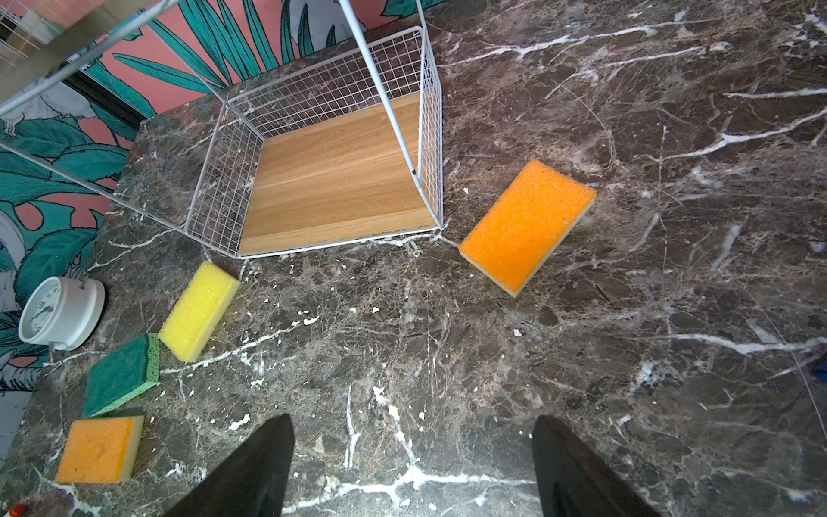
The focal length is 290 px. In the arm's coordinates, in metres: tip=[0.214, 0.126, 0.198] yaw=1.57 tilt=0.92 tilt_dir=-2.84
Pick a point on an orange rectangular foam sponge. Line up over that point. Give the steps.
Orange rectangular foam sponge: at (544, 201)
Going straight down, the gripper lands at: (484, 409)
Error right in the image ~ 0.078 m
Error up in the image ~ 0.170 m
Image right, in the arm's axes = (cos(yaw), sin(yaw)) = (cos(1.57), sin(1.57)) = (0.001, 1.000)
Image up, in the arm's axes = (-sin(yaw), cos(yaw)) = (-1.000, 0.001)
Move = error right * image right + error up * image up = 0.078 * (0.001, 1.000) + 0.170 * (-1.000, 0.001) = (-0.170, 0.078) m
New position = tip + move = (0.214, 0.126) + (-0.170, 0.078) = (0.044, 0.204) m
Distance to move = sqrt((-0.170)**2 + 0.078**2) = 0.187 m
Lined up already (within 0.02 m)? 0.187 >= 0.02, so no
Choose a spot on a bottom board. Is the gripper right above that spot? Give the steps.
Bottom board: at (334, 189)
Going straight down, the gripper lands at: (484, 409)
Error right in the image ~ -0.167 m
Error up in the image ~ 0.251 m
Image right, in the arm's axes = (cos(yaw), sin(yaw)) = (cos(1.57), sin(1.57)) = (0.001, 1.000)
Image up, in the arm's axes = (-sin(yaw), cos(yaw)) = (-1.000, 0.001)
Move = error right * image right + error up * image up = -0.167 * (0.001, 1.000) + 0.251 * (-1.000, 0.001) = (-0.251, -0.167) m
New position = tip + move = (0.214, 0.126) + (-0.251, -0.167) = (-0.037, -0.041) m
Distance to move = sqrt((-0.251)**2 + (-0.167)**2) = 0.301 m
Lined up (within 0.02 m)? 0.301 >= 0.02, so no
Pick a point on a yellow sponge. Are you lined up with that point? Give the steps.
Yellow sponge: at (199, 309)
Going straight down, the gripper lands at: (484, 409)
Error right in the image ~ -0.362 m
Error up in the image ~ 0.116 m
Image right, in the arm's axes = (cos(yaw), sin(yaw)) = (cos(1.57), sin(1.57)) = (0.001, 1.000)
Image up, in the arm's axes = (-sin(yaw), cos(yaw)) = (-1.000, 0.001)
Move = error right * image right + error up * image up = -0.362 * (0.001, 1.000) + 0.116 * (-1.000, 0.001) = (-0.116, -0.362) m
New position = tip + move = (0.214, 0.126) + (-0.116, -0.362) = (0.098, -0.236) m
Distance to move = sqrt((-0.116)**2 + (-0.362)**2) = 0.380 m
Lined up (within 0.02 m)? 0.380 >= 0.02, so no
